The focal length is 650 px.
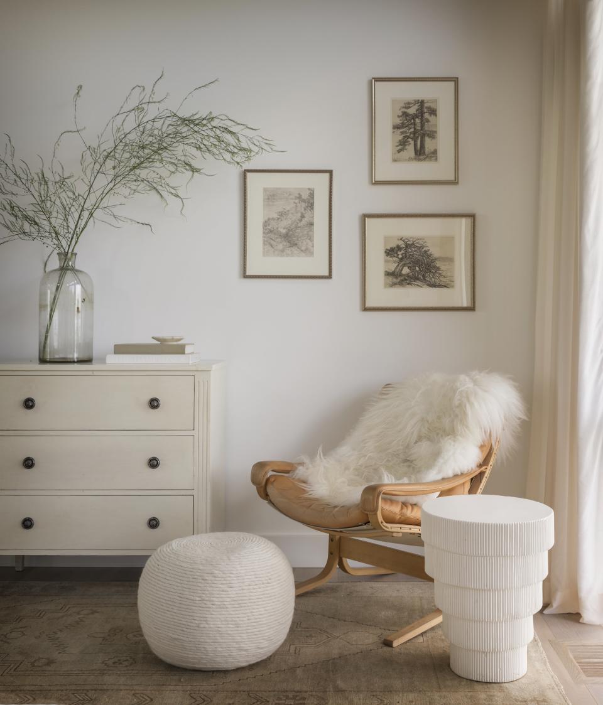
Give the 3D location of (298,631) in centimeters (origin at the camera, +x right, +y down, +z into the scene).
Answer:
(-1, 107, 250)

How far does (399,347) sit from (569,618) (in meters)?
1.42

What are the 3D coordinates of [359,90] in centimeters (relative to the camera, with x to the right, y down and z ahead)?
(29, -133, 330)

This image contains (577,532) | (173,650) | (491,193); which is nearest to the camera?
(173,650)

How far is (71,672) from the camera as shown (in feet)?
7.15

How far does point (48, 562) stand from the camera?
3.29 meters

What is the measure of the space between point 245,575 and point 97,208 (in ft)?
6.78

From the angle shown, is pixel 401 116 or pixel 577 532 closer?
pixel 577 532

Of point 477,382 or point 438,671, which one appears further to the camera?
point 477,382

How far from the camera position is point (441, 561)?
211 cm

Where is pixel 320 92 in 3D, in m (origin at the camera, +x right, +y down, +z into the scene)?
(0.10, -1.31, 3.30)

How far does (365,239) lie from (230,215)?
70 cm

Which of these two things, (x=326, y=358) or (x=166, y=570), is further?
(x=326, y=358)

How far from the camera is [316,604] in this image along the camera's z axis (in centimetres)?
275

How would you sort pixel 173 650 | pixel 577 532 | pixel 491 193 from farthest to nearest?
pixel 491 193 → pixel 577 532 → pixel 173 650

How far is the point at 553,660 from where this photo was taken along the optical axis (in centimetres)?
230

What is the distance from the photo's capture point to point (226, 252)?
3336mm

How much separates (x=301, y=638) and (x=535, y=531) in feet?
3.21

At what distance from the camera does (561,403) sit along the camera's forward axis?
8.94ft

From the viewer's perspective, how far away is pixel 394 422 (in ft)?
9.55

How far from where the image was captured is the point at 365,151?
3.31 m

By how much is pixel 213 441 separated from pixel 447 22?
2.36 metres

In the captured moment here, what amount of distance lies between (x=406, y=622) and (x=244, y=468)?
1.14m
